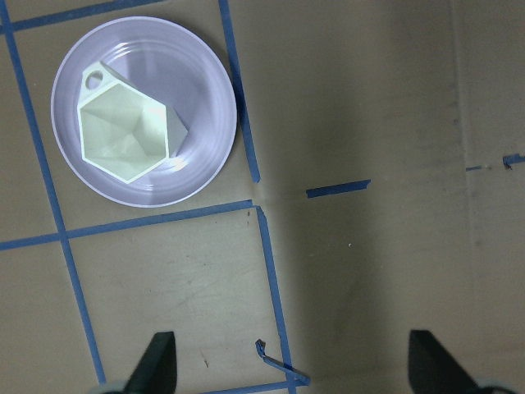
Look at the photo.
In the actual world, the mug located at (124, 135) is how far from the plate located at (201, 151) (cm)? About 8.3 centimetres.
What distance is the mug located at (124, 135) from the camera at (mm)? Its depth is about 408 millimetres.
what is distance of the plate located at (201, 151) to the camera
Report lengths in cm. 42.9 centimetres.
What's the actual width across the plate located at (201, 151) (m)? Something like 0.201 metres.
